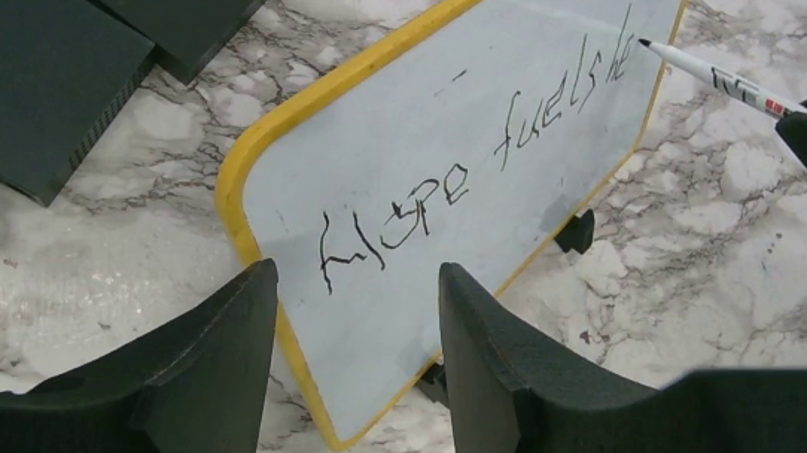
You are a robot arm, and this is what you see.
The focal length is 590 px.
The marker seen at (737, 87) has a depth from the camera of 283 millimeters.
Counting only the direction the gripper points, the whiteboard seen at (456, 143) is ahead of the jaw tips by 76 millimeters.
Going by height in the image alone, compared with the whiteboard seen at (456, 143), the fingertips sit lower.
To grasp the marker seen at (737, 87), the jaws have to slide right.
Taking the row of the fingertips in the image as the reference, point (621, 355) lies below it.
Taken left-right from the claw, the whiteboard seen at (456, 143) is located 34 millimeters to the right.
